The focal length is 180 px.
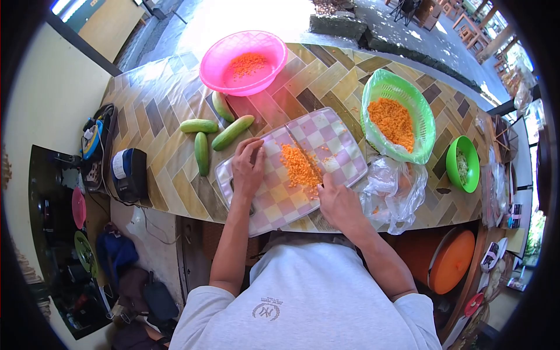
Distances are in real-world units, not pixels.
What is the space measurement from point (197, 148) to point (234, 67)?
0.291 meters

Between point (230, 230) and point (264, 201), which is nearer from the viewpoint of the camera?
point (230, 230)

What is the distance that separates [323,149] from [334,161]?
4.0cm

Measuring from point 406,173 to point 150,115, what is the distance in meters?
0.837

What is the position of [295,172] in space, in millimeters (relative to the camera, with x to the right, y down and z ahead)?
(42, 6, 436)

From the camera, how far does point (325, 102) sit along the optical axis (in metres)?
0.472

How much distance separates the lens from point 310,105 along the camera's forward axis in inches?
18.59

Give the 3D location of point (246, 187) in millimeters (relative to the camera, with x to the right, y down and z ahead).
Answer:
(-70, 37, 386)

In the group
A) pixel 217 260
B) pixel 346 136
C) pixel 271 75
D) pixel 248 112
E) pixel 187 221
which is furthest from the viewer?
pixel 187 221

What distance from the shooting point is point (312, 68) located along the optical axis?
49.1 centimetres

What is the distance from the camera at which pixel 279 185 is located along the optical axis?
1.421ft

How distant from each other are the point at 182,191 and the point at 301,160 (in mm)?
340

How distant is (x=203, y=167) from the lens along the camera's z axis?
435 millimetres

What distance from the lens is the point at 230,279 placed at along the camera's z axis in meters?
0.347

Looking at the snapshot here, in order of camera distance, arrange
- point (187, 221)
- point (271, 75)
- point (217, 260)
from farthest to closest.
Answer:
point (187, 221)
point (271, 75)
point (217, 260)

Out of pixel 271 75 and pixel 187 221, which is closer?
pixel 271 75

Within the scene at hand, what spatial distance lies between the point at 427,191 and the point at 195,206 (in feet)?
2.315

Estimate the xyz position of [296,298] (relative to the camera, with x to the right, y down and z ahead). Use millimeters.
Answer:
(29, 201, 228)

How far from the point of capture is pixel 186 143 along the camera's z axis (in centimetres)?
47.7

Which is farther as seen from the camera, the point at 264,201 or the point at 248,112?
the point at 248,112

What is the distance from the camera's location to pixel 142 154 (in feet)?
1.567

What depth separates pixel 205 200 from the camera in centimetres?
44.9

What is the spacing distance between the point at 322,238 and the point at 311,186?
19.0 cm
